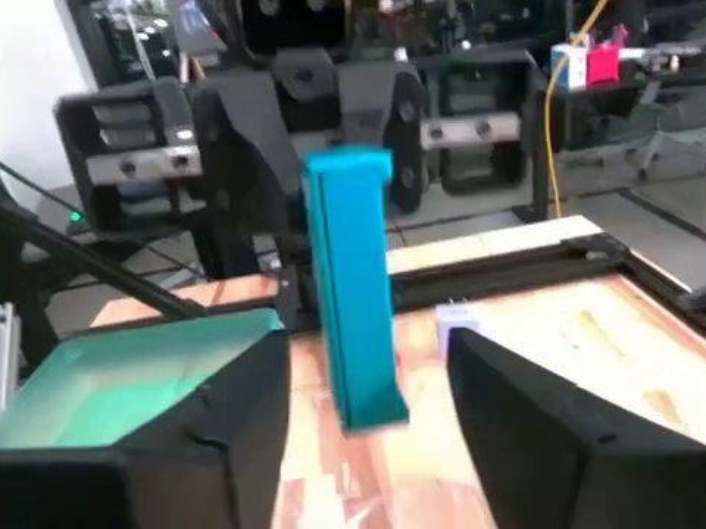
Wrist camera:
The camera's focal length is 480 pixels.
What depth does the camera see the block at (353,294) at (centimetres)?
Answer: 9.8cm
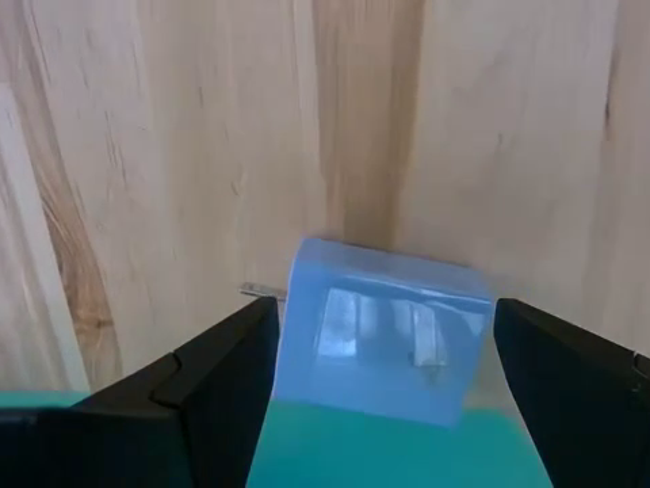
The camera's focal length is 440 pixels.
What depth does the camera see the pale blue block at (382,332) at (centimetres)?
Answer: 13.4cm
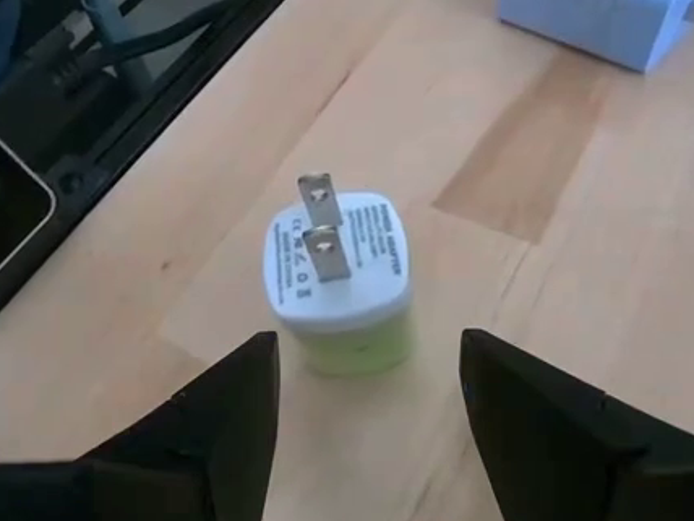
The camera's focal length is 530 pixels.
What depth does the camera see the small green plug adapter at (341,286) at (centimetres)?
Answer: 10.5cm
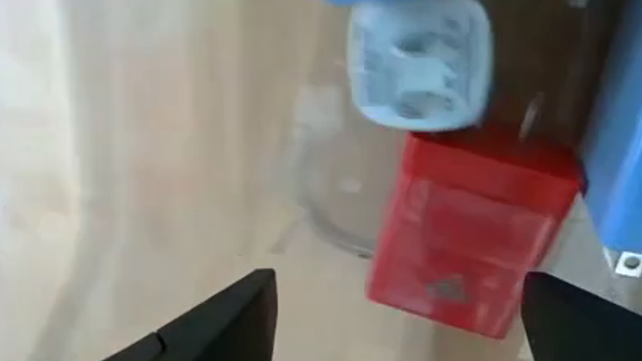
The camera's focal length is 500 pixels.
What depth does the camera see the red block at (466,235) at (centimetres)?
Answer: 13.6cm
